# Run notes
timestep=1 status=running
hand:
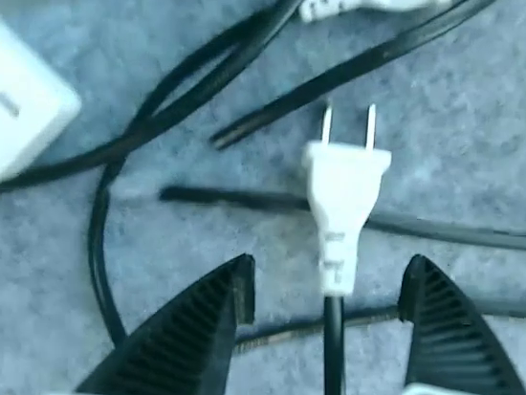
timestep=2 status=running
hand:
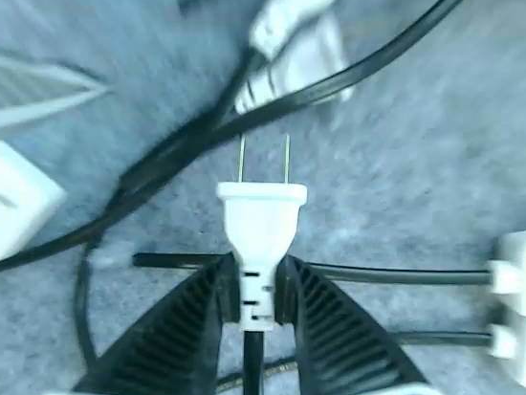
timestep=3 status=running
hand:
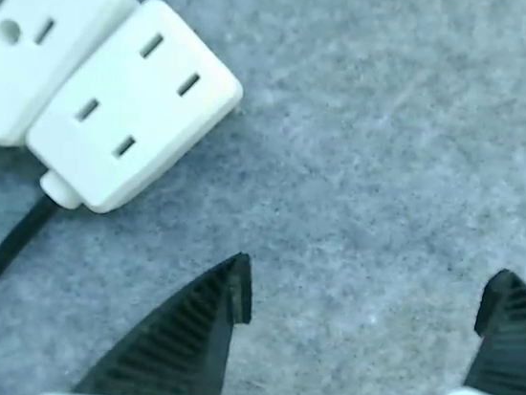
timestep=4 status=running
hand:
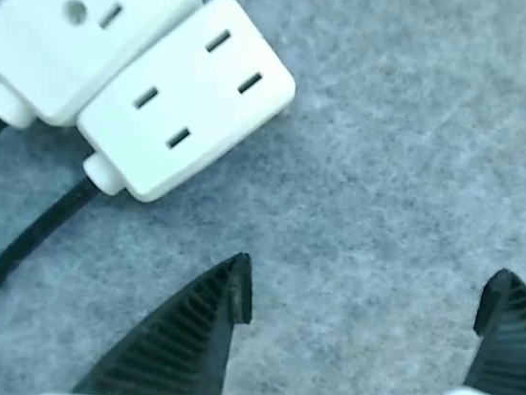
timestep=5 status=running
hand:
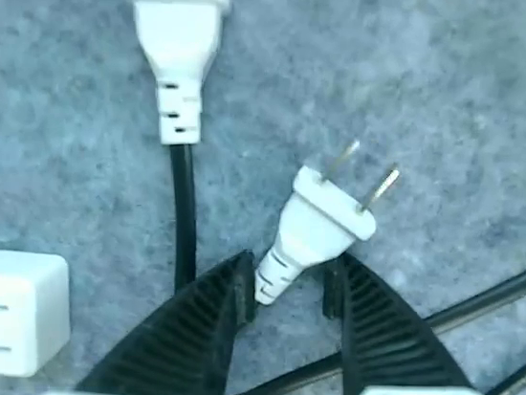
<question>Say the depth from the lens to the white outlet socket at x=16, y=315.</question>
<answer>12.6 cm</answer>
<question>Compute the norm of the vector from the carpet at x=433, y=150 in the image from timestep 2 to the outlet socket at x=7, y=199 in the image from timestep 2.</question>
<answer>13.3 cm</answer>
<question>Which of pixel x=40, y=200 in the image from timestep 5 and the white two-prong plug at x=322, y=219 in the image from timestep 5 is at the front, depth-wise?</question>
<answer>the white two-prong plug at x=322, y=219 in the image from timestep 5</answer>
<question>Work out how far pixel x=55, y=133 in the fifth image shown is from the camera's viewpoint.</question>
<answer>13.4 cm</answer>
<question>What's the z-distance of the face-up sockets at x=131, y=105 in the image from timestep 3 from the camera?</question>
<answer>10.2 cm</answer>
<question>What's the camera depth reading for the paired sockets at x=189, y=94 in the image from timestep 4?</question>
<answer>10.1 cm</answer>
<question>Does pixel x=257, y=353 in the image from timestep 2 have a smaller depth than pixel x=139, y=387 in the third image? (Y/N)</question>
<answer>N</answer>
